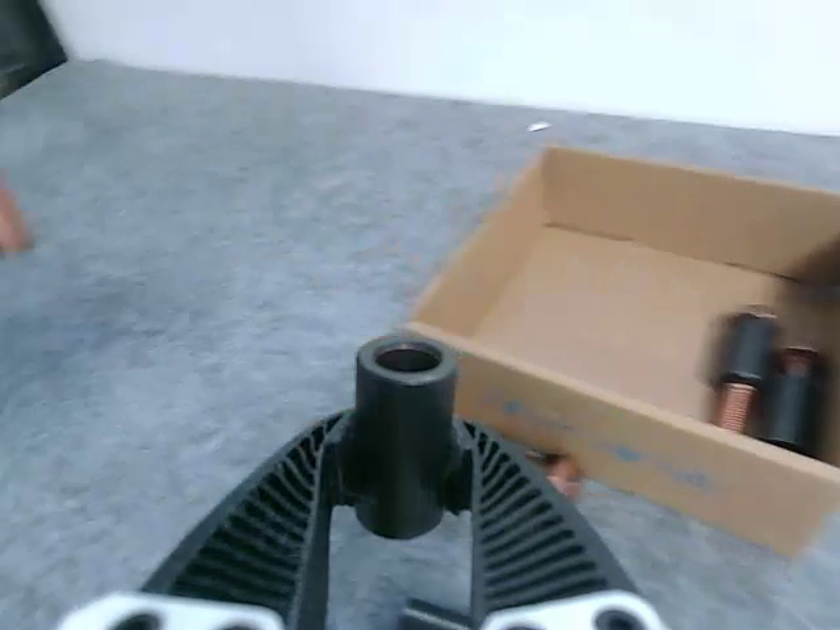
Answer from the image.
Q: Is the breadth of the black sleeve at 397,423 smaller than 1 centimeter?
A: No
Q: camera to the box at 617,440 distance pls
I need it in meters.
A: About 0.209 meters
